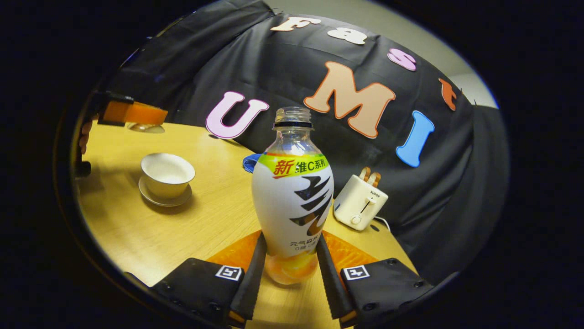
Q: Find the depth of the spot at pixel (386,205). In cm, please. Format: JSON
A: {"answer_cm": 59.4}
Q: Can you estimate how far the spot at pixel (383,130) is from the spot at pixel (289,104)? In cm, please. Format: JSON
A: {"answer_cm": 44.7}
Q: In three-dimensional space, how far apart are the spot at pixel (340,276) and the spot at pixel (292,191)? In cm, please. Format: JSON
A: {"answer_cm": 6.9}
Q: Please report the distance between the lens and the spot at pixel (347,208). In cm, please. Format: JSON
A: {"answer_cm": 40.8}
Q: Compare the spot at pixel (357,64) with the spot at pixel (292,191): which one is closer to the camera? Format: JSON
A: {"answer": "spot at pixel (292,191)"}
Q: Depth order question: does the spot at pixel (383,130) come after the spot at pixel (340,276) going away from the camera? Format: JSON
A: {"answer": true}
